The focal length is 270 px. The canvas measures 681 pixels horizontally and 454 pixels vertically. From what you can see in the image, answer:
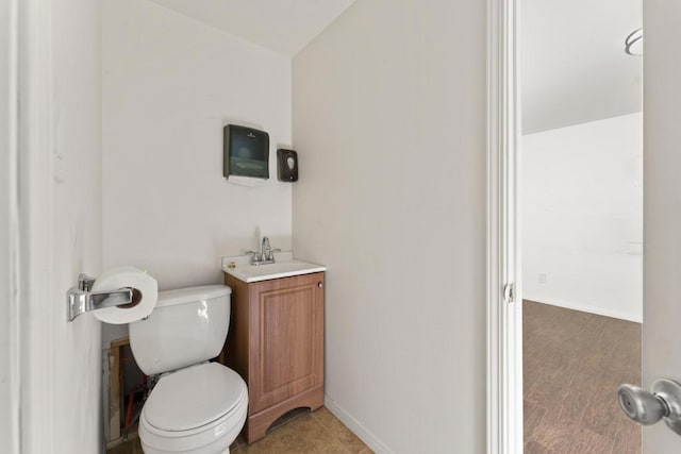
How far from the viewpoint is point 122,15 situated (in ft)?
4.98

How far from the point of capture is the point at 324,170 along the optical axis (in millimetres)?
1812

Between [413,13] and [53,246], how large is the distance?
151 centimetres

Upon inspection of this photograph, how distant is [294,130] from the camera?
6.96 feet

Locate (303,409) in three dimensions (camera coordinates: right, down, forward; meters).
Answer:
(-0.24, 1.17, 1.73)

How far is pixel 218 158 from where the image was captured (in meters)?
1.81

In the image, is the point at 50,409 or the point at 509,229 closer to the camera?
the point at 50,409

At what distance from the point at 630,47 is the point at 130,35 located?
305 cm

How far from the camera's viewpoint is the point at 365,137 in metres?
1.49

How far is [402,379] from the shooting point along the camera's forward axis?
1.30 meters

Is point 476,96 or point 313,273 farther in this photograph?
point 313,273

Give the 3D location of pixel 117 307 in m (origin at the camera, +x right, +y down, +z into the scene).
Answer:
(-0.50, 0.18, 0.61)

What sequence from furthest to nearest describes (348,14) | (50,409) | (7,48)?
1. (348,14)
2. (50,409)
3. (7,48)

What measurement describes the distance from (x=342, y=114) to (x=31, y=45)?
1489 millimetres

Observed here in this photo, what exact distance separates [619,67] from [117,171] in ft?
11.5

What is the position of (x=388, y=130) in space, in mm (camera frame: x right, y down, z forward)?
(244, -489, 1360)

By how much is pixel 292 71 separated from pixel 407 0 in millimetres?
1125

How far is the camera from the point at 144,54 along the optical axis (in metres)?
1.57

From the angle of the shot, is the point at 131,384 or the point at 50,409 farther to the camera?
the point at 131,384

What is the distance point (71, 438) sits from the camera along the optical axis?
56 cm

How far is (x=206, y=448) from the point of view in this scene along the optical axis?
105 cm

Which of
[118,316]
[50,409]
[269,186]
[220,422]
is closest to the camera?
[50,409]

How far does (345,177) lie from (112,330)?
1.57 metres
